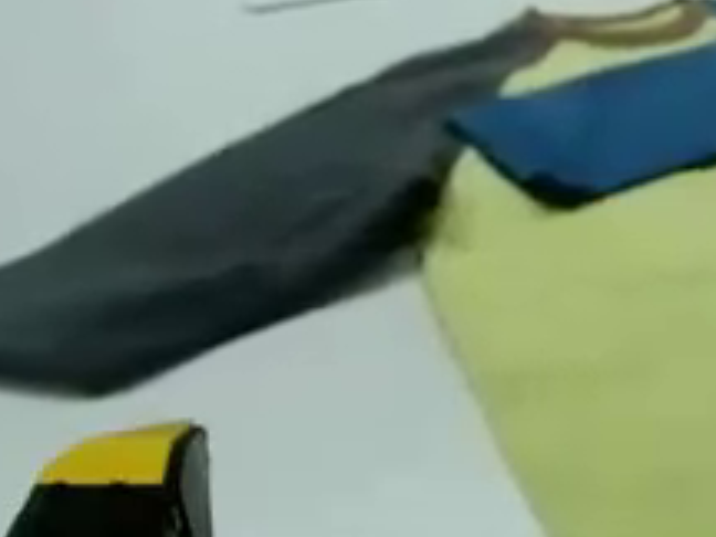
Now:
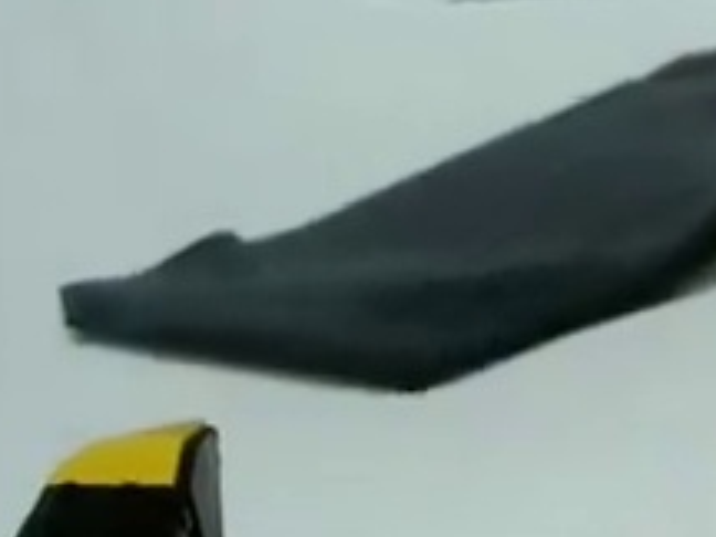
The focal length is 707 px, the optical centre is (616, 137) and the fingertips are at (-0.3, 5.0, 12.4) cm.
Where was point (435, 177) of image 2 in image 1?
[153, 195]
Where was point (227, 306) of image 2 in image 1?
out of view
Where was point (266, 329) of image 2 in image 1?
[6, 345]
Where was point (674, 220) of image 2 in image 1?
[340, 222]
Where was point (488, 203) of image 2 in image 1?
[192, 217]
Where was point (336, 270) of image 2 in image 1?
[60, 289]
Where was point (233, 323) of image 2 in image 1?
out of view
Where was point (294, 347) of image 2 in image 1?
[25, 363]
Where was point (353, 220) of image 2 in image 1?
[79, 240]
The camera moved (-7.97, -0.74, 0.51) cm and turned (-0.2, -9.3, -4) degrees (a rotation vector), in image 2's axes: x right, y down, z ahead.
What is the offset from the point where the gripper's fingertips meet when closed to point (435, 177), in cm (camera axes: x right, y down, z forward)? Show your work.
Match in image 1: (153, 195)
Lens distortion: too large to triangulate
Estimated depth ≈ 31.6 cm
Right of the camera ≈ -8.3 cm
Down from the camera ≈ 1.8 cm
From the fingertips = (right, down, depth) - fingertips = (-8.3, 1.8, 31.6) - (-0.3, 5.0, 12.4) = (-8.0, -3.2, 19.2) cm
Between the fingers? no
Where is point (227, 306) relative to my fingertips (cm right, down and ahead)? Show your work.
Match in image 1: out of view, so can't triangulate
Estimated depth ≈ 22.9 cm
Right of the camera ≈ -14.5 cm
Down from the camera ≈ 6.3 cm
From the fingertips = (right, down, depth) - fingertips = (-14.5, 6.3, 22.9) - (-0.3, 5.0, 12.4) = (-14.2, 1.3, 10.5) cm
Between the fingers? no
